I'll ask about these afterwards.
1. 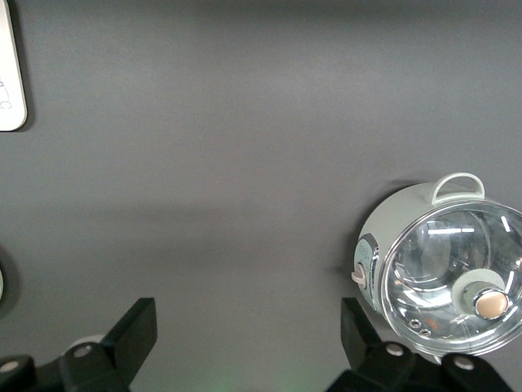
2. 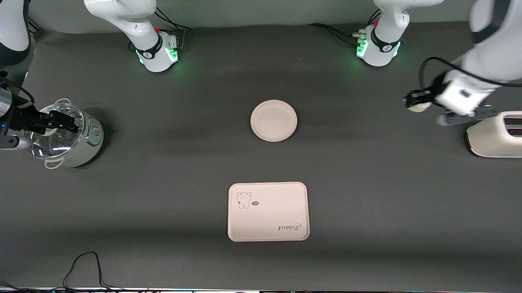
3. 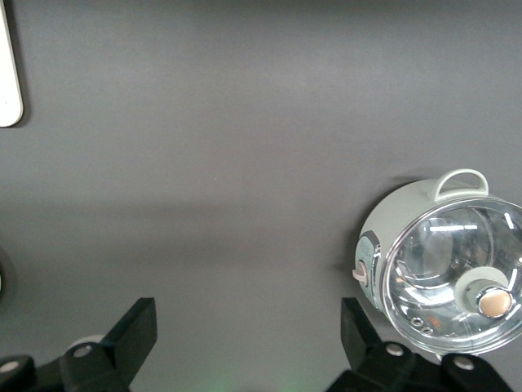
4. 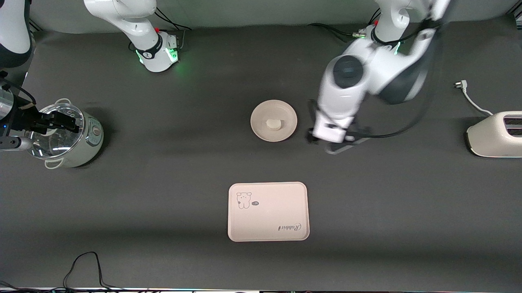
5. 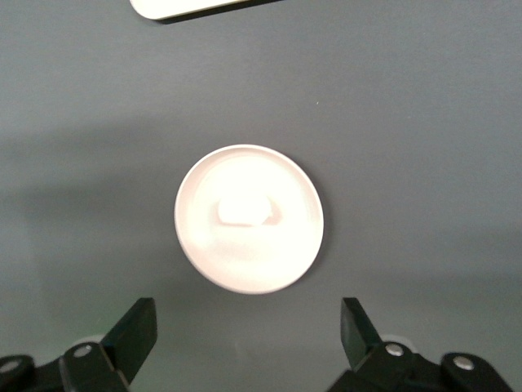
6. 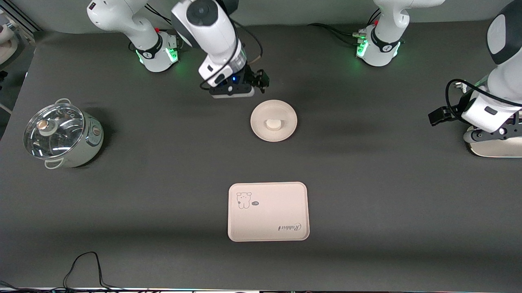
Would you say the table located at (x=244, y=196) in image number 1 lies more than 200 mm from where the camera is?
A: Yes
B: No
A
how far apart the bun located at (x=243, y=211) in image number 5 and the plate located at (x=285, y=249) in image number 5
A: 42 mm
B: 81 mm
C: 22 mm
B
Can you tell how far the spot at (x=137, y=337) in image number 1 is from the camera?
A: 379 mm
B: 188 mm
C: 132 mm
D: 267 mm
C
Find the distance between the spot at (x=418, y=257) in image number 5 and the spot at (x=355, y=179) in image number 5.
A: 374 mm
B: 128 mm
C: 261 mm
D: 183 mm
B
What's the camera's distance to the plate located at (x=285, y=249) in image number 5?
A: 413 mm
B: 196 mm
A
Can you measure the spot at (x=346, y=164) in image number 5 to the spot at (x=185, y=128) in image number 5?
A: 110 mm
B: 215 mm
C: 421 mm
B
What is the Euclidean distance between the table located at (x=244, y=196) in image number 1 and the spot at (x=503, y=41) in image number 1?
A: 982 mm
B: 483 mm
B
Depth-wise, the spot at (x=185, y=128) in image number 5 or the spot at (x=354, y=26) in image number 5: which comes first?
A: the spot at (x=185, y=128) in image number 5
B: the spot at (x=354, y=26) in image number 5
B
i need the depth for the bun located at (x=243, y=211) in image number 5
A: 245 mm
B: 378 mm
B
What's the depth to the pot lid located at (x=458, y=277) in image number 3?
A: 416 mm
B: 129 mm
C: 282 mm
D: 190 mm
A
